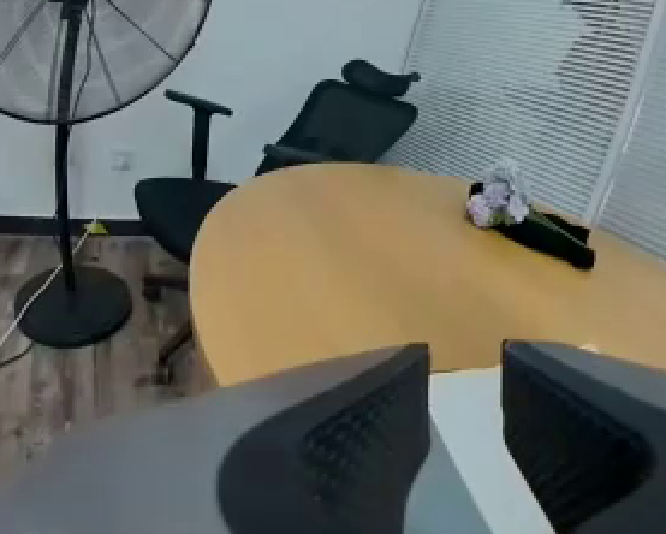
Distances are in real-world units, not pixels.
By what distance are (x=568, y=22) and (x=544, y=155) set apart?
0.472 meters

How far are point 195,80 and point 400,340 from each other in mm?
1533

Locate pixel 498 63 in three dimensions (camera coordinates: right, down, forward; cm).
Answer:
(57.9, -74.3, 108.4)

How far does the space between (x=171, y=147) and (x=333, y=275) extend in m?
1.488

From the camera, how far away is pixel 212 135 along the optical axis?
161.2 cm

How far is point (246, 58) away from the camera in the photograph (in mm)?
1466

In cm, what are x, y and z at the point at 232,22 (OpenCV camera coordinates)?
(-49.5, -97.7, 136.1)

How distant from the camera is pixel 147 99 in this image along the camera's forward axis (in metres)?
1.465

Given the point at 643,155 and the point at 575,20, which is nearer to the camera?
the point at 643,155

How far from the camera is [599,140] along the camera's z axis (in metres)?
0.805

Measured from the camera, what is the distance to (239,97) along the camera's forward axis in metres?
1.554

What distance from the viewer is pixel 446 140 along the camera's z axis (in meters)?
1.370

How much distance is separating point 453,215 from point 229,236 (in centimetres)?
44.1

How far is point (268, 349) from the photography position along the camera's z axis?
1.029 feet

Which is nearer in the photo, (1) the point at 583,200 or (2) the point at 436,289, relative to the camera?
(2) the point at 436,289

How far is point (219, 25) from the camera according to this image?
135.4cm

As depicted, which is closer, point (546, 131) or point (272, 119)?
point (546, 131)
